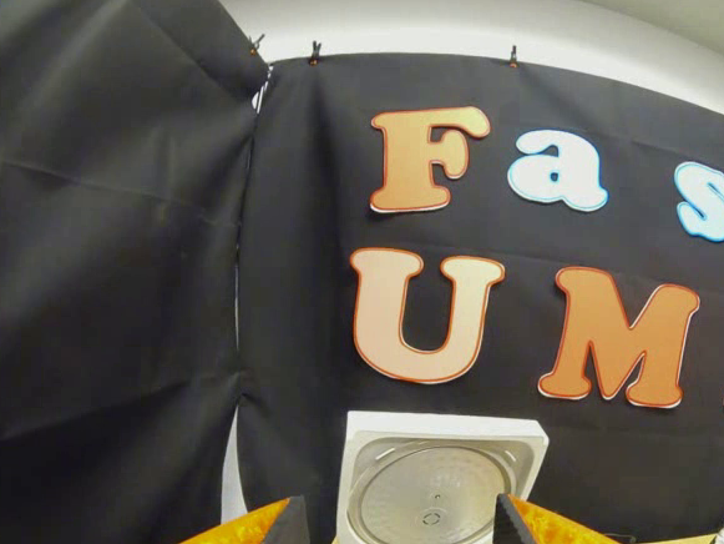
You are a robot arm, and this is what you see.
depth reading for the spot at pixel (190, 216): 0.785 metres
the spot at pixel (364, 260) to the spot at pixel (264, 468) straight line: 0.661 metres
camera depth of the spot at pixel (237, 464): 0.901 metres
distance to the spot at pixel (719, 488) minus distance to the spot at pixel (283, 514): 0.430 metres
the spot at pixel (237, 464) to the spot at pixel (283, 514) straight line: 0.960 metres
depth to the spot at pixel (178, 111): 0.708 metres
